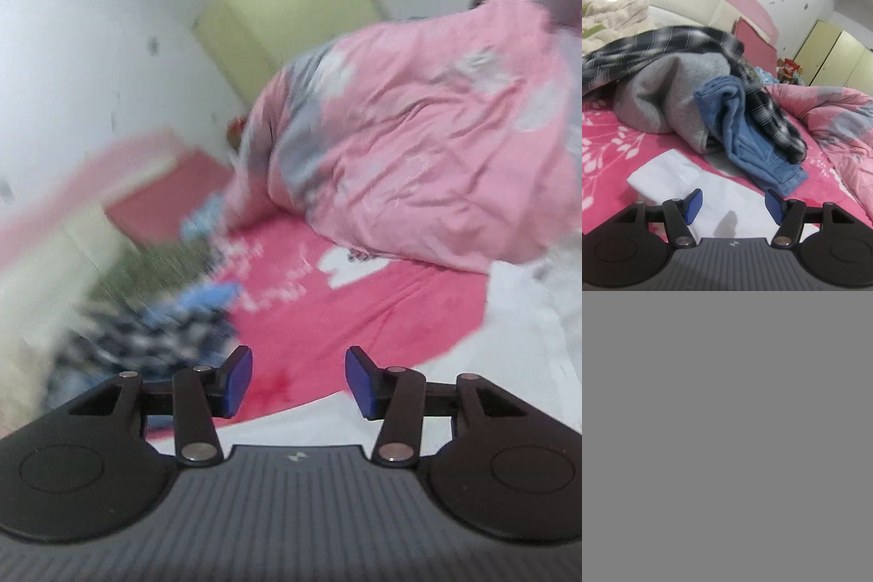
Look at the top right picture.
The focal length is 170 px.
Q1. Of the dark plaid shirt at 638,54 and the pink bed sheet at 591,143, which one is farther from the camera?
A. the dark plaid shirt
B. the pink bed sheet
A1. A

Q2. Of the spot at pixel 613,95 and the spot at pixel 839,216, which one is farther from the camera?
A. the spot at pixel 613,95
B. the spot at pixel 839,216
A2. A

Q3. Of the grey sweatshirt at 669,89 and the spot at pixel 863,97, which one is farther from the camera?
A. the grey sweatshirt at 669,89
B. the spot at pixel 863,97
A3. B

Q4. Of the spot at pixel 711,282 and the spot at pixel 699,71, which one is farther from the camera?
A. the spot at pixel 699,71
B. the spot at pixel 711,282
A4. A

